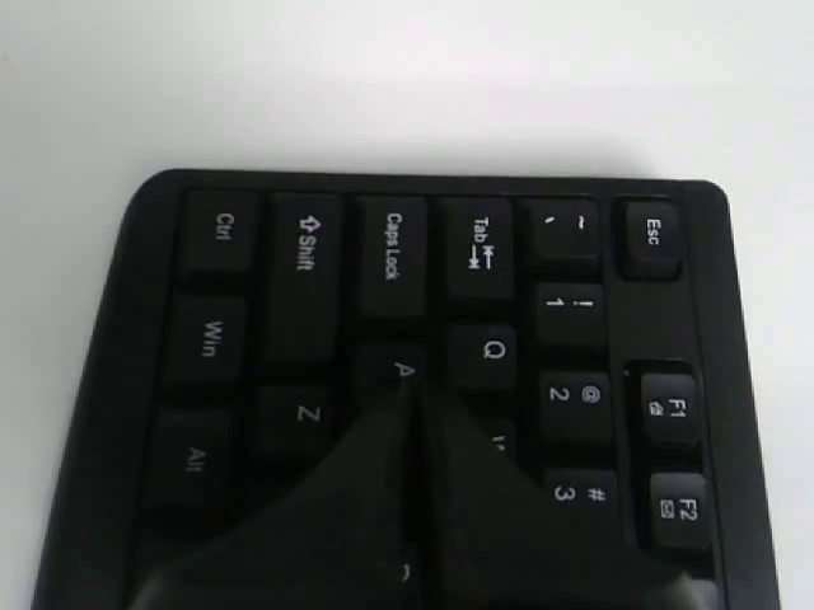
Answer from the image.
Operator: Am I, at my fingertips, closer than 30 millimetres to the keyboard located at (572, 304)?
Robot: No
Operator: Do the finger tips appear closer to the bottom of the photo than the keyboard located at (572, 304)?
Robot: Yes
